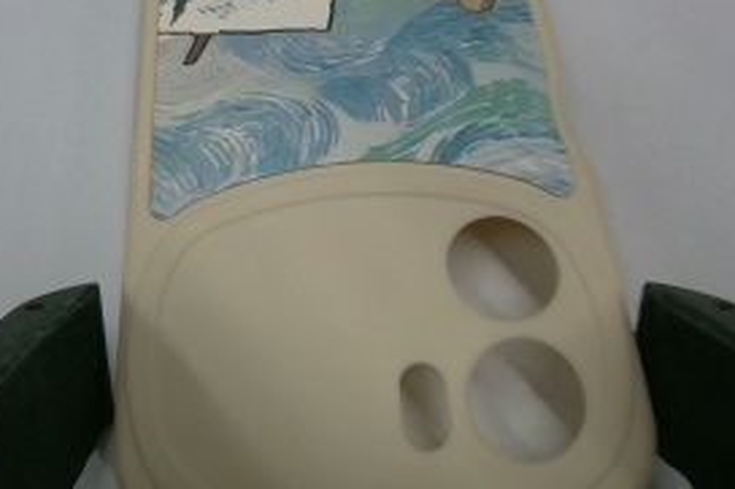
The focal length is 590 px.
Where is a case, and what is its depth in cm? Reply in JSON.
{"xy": [366, 355], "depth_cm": 7.9}
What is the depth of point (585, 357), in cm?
8.3
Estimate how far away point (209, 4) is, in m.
0.108
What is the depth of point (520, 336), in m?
0.081
